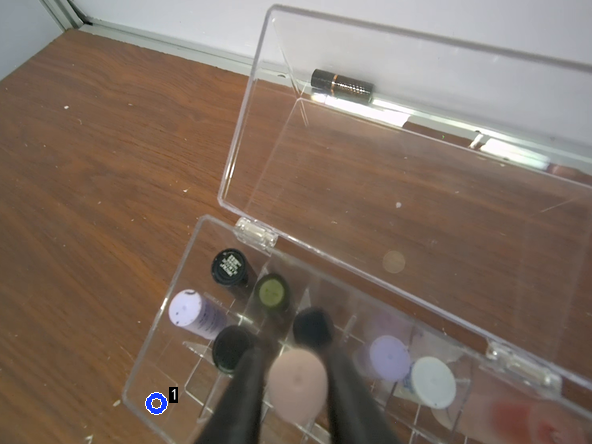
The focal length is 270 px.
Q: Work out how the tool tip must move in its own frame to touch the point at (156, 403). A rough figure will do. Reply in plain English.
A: I'd say 4 inches to the left, 4 inches down and 2 inches forward.
